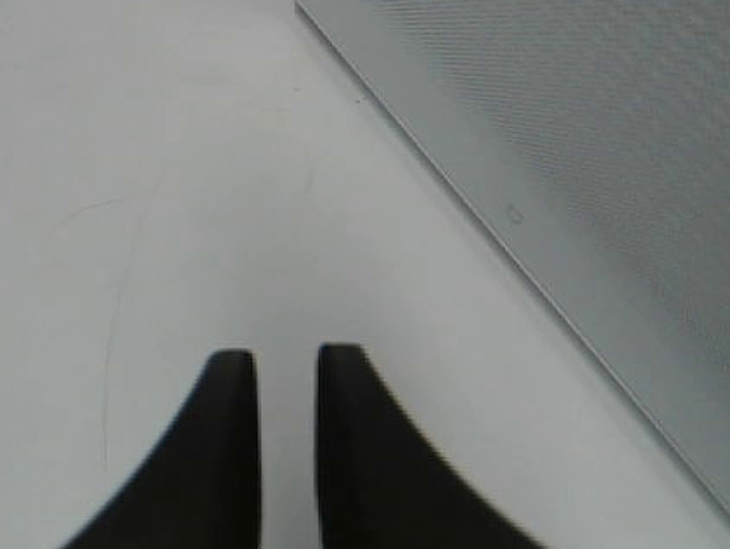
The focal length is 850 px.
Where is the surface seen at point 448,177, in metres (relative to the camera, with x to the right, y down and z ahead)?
(0.040, -0.047, 0.416)

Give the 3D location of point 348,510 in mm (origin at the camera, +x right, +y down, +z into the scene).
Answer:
(-2, 24, 89)

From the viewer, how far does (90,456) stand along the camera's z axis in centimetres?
34.9

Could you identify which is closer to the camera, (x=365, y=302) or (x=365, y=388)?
(x=365, y=388)

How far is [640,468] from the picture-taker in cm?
38.0

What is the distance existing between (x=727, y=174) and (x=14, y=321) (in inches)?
11.26

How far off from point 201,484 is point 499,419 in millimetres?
307

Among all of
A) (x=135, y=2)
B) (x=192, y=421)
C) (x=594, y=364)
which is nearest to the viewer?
(x=192, y=421)

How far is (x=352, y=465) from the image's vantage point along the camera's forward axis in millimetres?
89

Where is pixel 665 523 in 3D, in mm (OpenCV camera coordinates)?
(121, 100, 371)

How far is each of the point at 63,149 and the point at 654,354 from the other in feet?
0.928

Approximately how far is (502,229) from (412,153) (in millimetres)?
64

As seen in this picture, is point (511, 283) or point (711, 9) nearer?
point (711, 9)

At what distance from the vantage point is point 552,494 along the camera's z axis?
369 mm

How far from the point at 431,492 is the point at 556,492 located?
0.993 ft

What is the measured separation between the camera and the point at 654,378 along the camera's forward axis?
0.363 meters

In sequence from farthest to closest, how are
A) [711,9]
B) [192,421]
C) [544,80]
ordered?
[544,80], [711,9], [192,421]

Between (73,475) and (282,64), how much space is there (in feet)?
0.756

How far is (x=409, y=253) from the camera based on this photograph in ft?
1.339

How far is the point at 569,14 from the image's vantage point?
291 mm

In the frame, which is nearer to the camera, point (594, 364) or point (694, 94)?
point (694, 94)

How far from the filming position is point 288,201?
411 millimetres

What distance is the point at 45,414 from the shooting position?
353 millimetres
